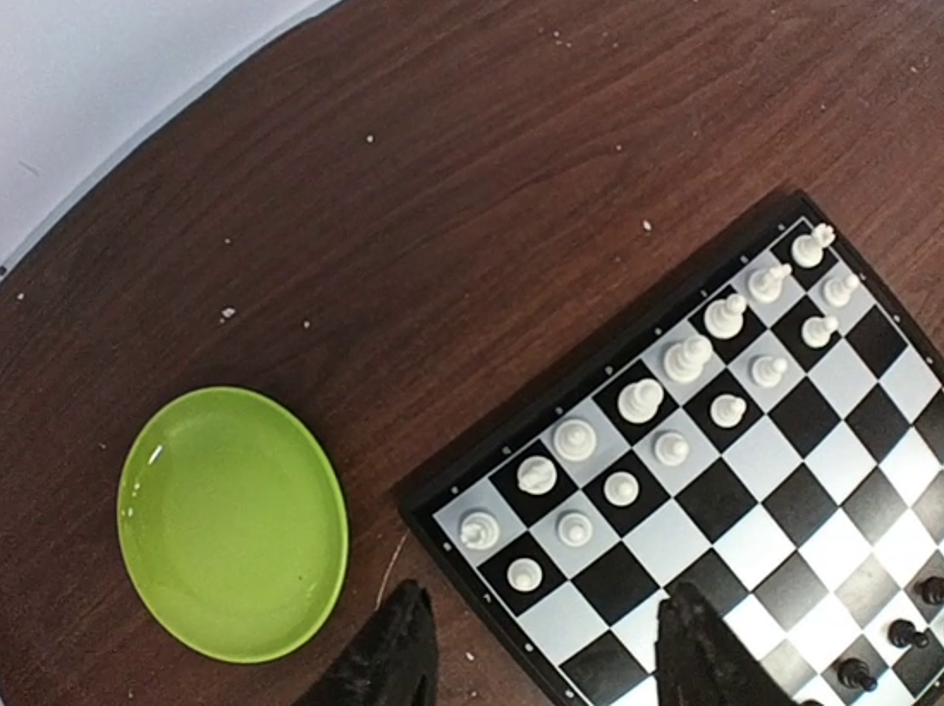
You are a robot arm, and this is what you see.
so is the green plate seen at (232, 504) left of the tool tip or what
Yes
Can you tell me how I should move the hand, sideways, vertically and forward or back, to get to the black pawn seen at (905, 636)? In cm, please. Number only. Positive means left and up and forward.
(-18.8, -16.1, +7.7)
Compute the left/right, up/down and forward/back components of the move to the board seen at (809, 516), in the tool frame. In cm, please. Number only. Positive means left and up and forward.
(-13.2, -11.3, +13.0)
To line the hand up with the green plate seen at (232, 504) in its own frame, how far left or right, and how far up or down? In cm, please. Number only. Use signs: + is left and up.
(+17.2, -12.5)
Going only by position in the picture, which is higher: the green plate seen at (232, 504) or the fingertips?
The green plate seen at (232, 504)
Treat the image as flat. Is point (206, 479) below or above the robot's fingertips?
Above
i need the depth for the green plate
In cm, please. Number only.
27.8
